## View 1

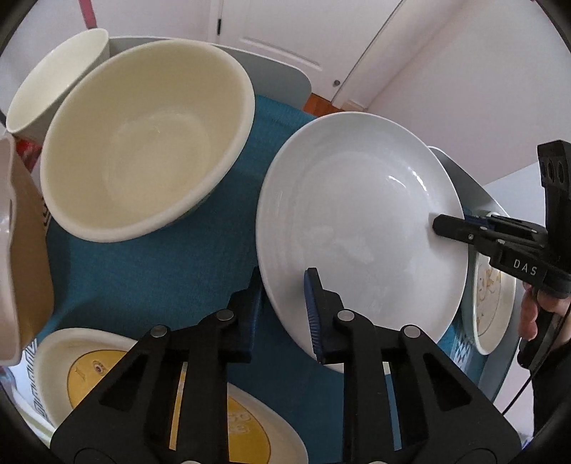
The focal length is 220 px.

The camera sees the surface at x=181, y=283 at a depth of 112 millimeters.
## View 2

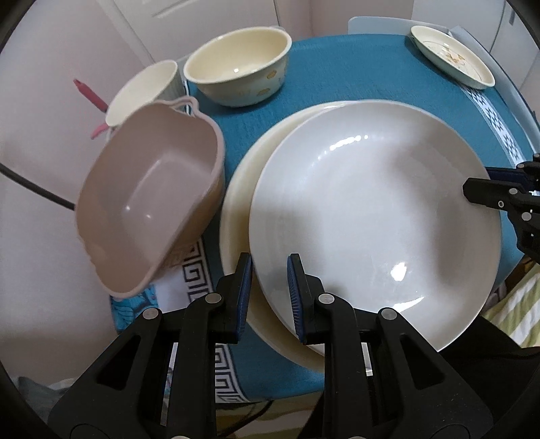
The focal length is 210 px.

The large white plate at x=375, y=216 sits 131 millimeters from the camera.
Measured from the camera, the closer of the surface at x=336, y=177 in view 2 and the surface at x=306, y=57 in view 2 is the surface at x=336, y=177 in view 2.
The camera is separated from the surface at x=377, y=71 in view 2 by 199 millimeters.
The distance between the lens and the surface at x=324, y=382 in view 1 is 117 millimeters.
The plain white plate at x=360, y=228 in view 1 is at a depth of 137 millimeters.
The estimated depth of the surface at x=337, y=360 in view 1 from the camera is 61 millimeters.
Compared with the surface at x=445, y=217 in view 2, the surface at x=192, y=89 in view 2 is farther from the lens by 128 millimeters.
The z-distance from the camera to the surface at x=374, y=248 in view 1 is 135 millimeters.
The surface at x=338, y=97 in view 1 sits 1097 millimeters from the camera.
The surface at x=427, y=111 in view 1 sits 605 millimeters from the camera.
